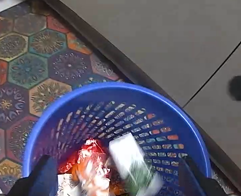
Input: Could you check which is nearer to the camera, the hexagon-patterned rug located at column 12, row 70 or the spot at column 175, row 151?
Output: The spot at column 175, row 151
Input: Quick one: depth of the spot at column 192, row 13? (in cm)
Output: About 34.6 cm
Input: which is deeper the spot at column 104, row 24 or the blurred orange packet located at column 94, row 185
Output: The spot at column 104, row 24
Input: Is the spot at column 106, row 103 or is the spot at column 25, row 0 the farther one from the camera?
Output: The spot at column 25, row 0
